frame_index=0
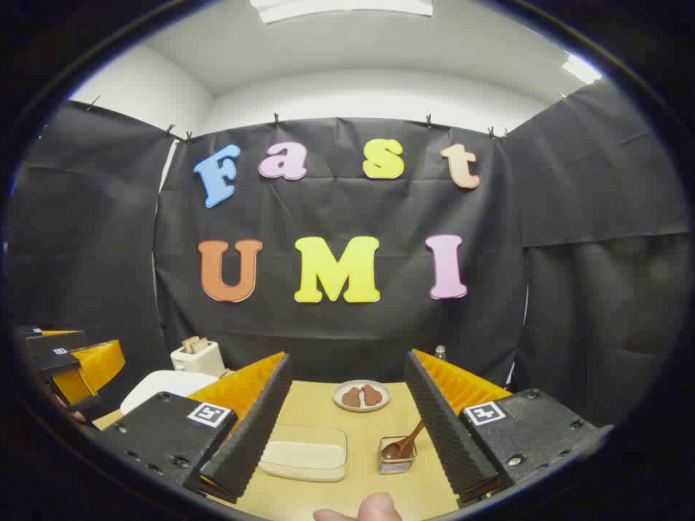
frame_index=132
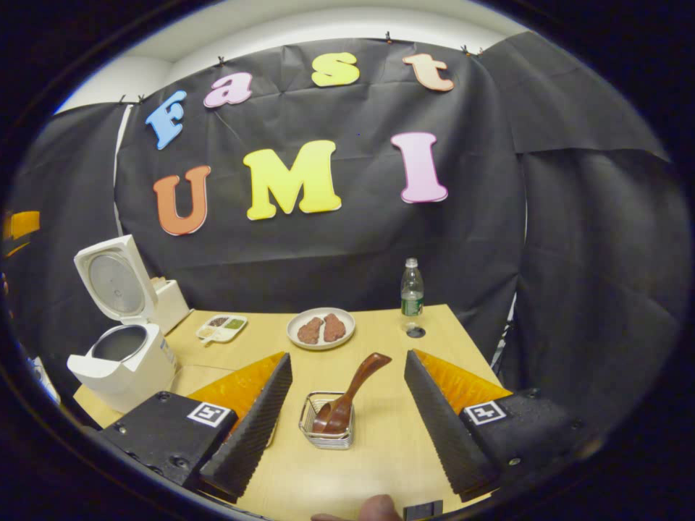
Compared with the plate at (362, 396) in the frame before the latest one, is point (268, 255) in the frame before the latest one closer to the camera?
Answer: No.
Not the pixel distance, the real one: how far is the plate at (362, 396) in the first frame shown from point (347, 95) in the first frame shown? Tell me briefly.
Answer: About 204.6 cm apart.
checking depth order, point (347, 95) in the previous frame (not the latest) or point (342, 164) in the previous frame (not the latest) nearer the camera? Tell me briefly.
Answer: Point (342, 164) in the previous frame (not the latest), I think.
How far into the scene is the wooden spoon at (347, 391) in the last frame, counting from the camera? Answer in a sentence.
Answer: I'd estimate 29.9 cm.
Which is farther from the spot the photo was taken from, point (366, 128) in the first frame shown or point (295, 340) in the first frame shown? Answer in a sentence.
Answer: The farther one is point (366, 128) in the first frame shown.
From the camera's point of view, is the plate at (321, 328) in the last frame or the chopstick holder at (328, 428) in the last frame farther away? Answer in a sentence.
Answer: The plate is further.
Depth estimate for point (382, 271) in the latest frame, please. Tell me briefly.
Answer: Roughly 84.5 cm.
